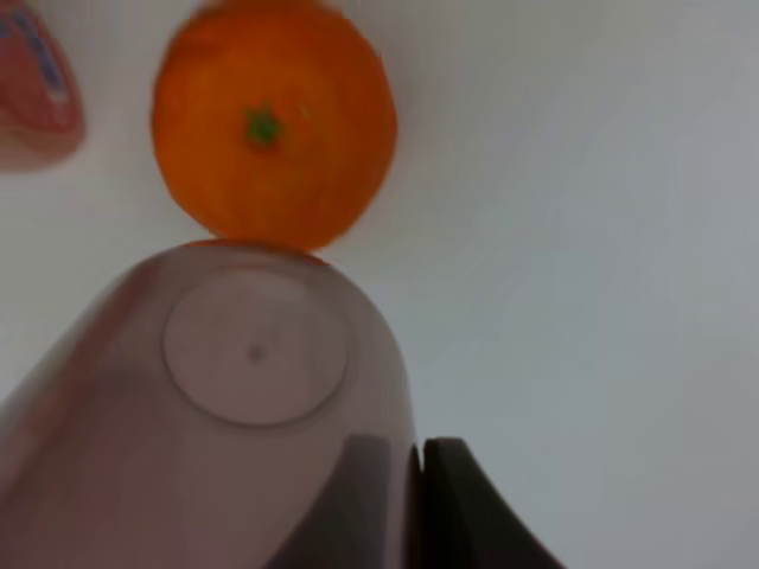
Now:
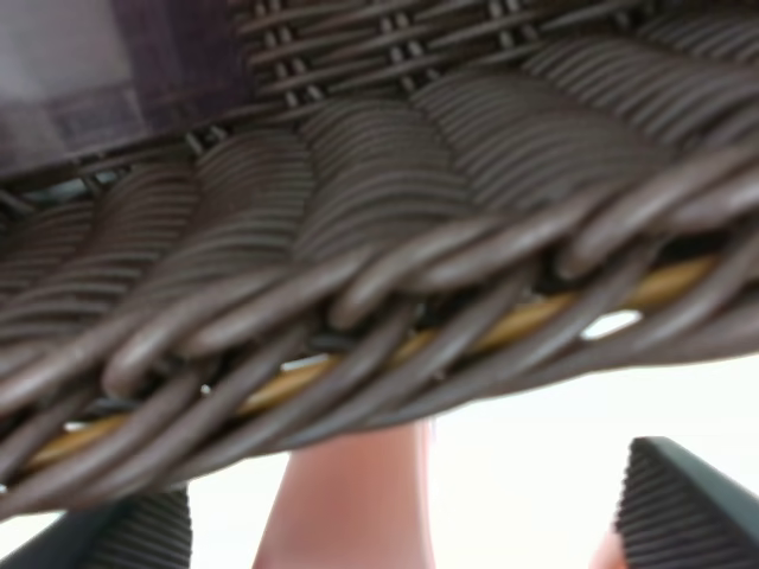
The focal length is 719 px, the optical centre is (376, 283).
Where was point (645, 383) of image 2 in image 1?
out of view
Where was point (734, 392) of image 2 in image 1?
out of view
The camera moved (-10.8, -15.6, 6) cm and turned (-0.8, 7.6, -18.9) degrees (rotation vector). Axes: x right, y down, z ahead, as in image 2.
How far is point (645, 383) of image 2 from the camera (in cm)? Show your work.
In image 1: out of view, so can't triangulate
Depth by eye ≈ 18.4 cm
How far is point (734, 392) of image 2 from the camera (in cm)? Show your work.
In image 1: out of view, so can't triangulate
Depth by eye ≈ 18.2 cm
